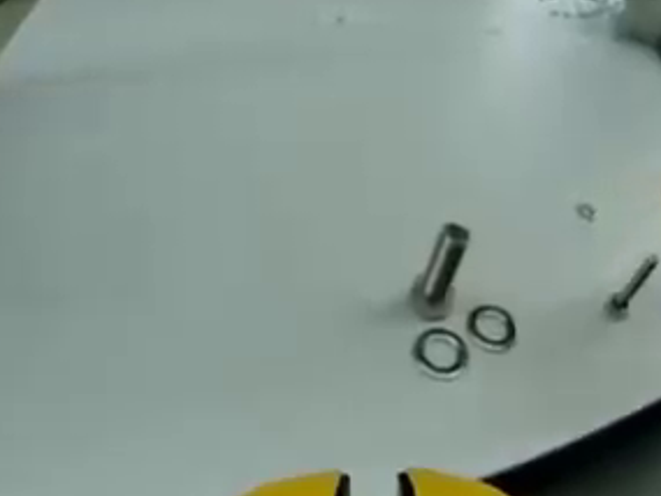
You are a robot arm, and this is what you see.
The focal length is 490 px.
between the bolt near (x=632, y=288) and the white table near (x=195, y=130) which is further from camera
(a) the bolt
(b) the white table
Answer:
b
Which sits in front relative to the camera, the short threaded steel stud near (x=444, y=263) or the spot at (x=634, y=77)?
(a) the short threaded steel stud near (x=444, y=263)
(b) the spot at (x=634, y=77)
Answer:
a
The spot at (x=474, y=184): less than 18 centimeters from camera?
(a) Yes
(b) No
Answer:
b
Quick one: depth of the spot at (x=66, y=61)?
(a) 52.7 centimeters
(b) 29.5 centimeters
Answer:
a
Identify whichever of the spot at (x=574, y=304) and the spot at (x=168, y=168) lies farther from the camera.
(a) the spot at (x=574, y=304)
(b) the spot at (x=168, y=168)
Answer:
b
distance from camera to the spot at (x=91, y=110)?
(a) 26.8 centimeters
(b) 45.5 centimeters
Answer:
b
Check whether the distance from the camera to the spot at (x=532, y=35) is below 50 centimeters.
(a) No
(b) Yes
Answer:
a
